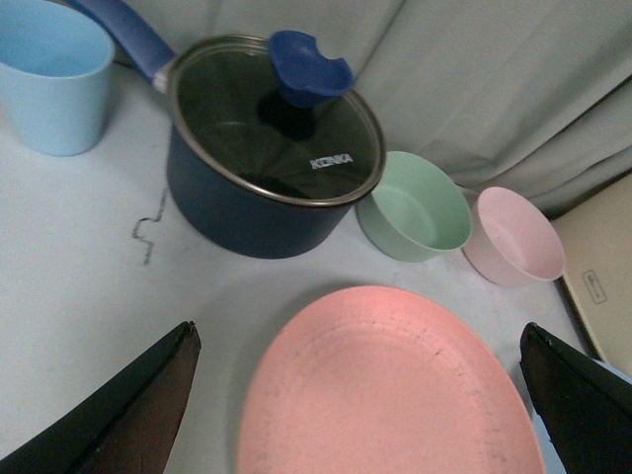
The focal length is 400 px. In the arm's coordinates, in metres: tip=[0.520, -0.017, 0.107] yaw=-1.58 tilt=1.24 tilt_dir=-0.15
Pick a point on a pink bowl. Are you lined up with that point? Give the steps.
Pink bowl: at (514, 249)
Where the gripper would land if it went straight down: (200, 457)
Error right in the picture ~ 0.322 m
Error up in the picture ~ 0.248 m
Picture right, in the arm's axes = (cos(yaw), sin(yaw)) = (cos(-1.58), sin(-1.58)) = (-0.009, -1.000)
Picture up, in the arm's axes = (-sin(yaw), cos(yaw)) = (1.000, -0.009)
Move = error right * picture right + error up * picture up = 0.322 * (-0.009, -1.000) + 0.248 * (1.000, -0.009) = (0.245, -0.324) m
Goal = tip + move = (0.520, -0.017) + (0.245, -0.324) = (0.765, -0.341) m
Length of the move = sqrt(0.245**2 + (-0.324)**2) = 0.406 m
Lined up (within 0.02 m)? 0.406 >= 0.02, so no
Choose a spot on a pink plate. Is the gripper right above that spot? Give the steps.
Pink plate: at (373, 382)
Where the gripper would land if it went straight down: (200, 457)
Error right in the picture ~ 0.114 m
Error up in the picture ~ 0.058 m
Picture right, in the arm's axes = (cos(yaw), sin(yaw)) = (cos(-1.58), sin(-1.58)) = (-0.009, -1.000)
Picture up, in the arm's axes = (-sin(yaw), cos(yaw)) = (1.000, -0.009)
Move = error right * picture right + error up * picture up = 0.114 * (-0.009, -1.000) + 0.058 * (1.000, -0.009) = (0.057, -0.115) m
Goal = tip + move = (0.520, -0.017) + (0.057, -0.115) = (0.577, -0.132) m
Length of the move = sqrt(0.057**2 + (-0.115)**2) = 0.128 m
Lined up (within 0.02 m)? 0.128 >= 0.02, so no
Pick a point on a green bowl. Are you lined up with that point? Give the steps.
Green bowl: at (416, 216)
Where the gripper would land if it went straight down: (200, 457)
Error right in the picture ~ 0.180 m
Error up in the picture ~ 0.246 m
Picture right, in the arm's axes = (cos(yaw), sin(yaw)) = (cos(-1.58), sin(-1.58)) = (-0.009, -1.000)
Picture up, in the arm's axes = (-sin(yaw), cos(yaw)) = (1.000, -0.009)
Move = error right * picture right + error up * picture up = 0.180 * (-0.009, -1.000) + 0.246 * (1.000, -0.009) = (0.244, -0.182) m
Goal = tip + move = (0.520, -0.017) + (0.244, -0.182) = (0.764, -0.199) m
Length of the move = sqrt(0.244**2 + (-0.182)**2) = 0.304 m
Lined up (within 0.02 m)? 0.304 >= 0.02, so no
